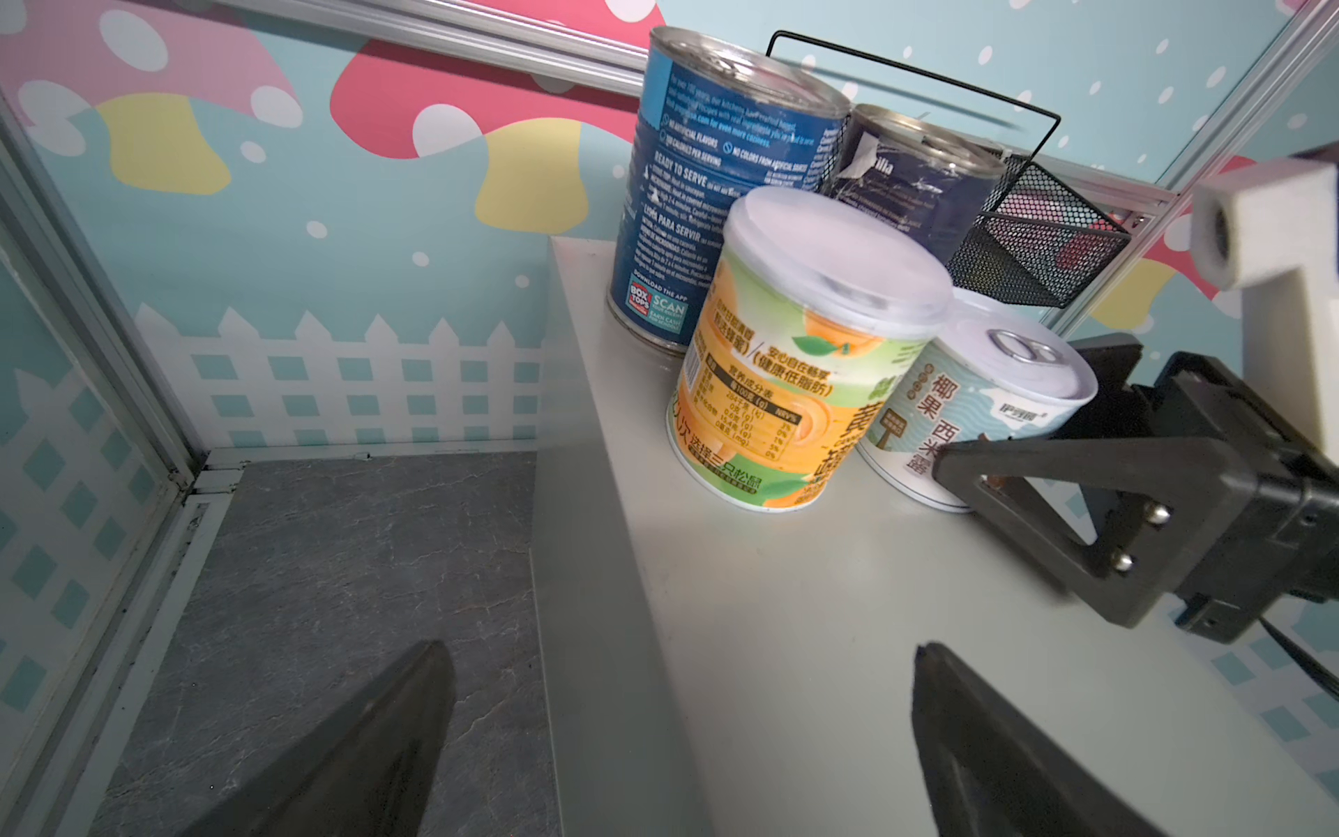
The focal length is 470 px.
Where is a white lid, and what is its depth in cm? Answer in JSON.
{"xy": [825, 254], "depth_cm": 13.5}
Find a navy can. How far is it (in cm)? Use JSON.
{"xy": [741, 120], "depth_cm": 16.6}
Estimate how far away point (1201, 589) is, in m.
0.158
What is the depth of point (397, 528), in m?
0.497
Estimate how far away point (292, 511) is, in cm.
48.1
